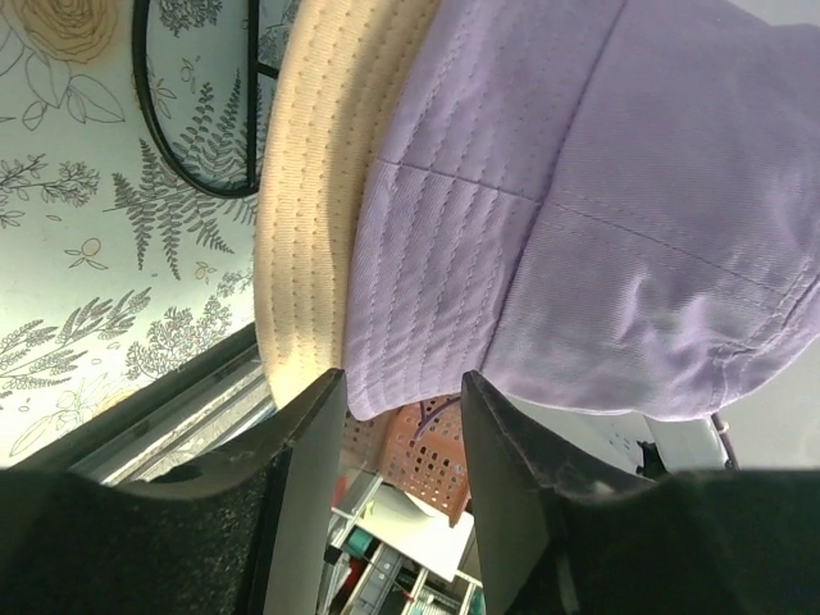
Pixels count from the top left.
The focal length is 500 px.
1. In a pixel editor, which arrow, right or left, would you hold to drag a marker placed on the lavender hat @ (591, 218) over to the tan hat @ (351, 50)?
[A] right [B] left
[B]
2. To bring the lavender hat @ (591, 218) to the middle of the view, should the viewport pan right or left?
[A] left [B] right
[B]
